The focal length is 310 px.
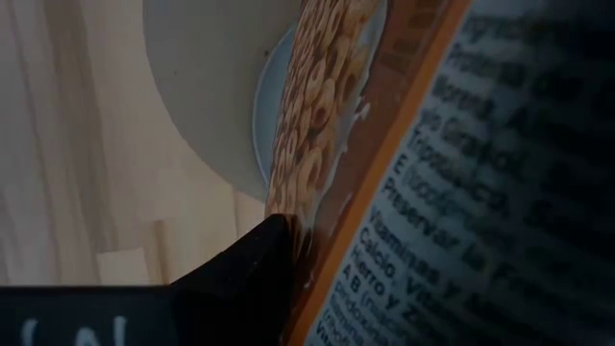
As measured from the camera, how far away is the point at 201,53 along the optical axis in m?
0.30

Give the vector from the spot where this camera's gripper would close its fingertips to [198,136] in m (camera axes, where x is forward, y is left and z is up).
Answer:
(0.200, 0.121, 0.058)

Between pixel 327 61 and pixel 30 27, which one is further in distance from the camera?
pixel 30 27

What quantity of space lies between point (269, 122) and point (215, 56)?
82 mm

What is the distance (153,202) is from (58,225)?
8.4cm

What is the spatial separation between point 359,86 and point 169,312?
2.30 inches

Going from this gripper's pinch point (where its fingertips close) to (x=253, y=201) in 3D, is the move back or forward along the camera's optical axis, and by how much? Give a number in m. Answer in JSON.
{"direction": "forward", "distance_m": 0.226}

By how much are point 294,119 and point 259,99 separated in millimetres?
207

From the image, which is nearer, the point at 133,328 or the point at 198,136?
the point at 133,328

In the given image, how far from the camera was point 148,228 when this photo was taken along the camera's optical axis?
30.9 centimetres

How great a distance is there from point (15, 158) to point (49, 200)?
0.04 m

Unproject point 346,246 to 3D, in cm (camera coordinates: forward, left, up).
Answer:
(6.1, -0.7, -1.4)

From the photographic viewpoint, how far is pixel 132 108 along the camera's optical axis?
0.29 metres

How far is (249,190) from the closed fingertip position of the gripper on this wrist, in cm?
23.5

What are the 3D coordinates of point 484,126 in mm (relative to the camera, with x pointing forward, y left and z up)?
(42, -24, 7)

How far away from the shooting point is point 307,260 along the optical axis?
0.08 meters

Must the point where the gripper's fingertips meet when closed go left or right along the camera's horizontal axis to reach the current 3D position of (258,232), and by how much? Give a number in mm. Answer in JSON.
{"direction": "left", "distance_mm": 25}

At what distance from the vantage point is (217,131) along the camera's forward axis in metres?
0.31

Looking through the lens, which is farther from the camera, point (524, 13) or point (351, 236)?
point (351, 236)

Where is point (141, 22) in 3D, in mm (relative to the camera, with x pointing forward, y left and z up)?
(280, 153, 140)

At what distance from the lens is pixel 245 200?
13.11 inches

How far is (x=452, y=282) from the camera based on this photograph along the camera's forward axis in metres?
0.04

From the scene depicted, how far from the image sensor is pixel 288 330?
7.6cm

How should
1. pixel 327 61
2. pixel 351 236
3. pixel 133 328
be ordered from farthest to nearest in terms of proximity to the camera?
pixel 327 61
pixel 351 236
pixel 133 328

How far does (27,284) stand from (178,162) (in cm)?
17.5

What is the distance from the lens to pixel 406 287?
50mm

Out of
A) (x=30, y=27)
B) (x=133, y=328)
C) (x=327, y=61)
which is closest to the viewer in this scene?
(x=133, y=328)
